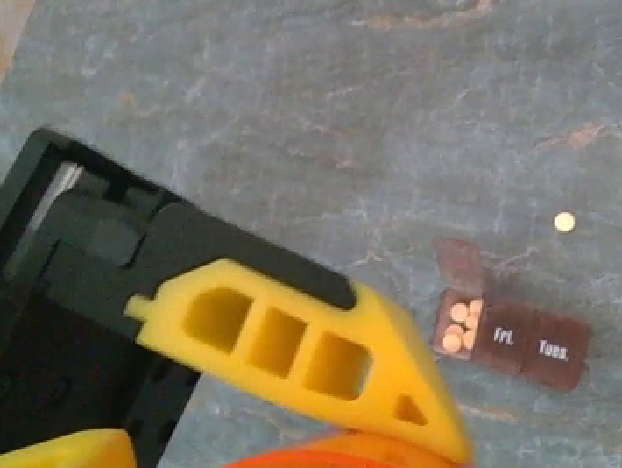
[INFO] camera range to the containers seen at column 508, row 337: 15 in
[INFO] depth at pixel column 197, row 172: 21 in
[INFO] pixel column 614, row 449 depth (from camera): 14 in
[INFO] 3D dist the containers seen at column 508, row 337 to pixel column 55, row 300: 11 in
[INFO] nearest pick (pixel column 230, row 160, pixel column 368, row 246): pixel column 368, row 246
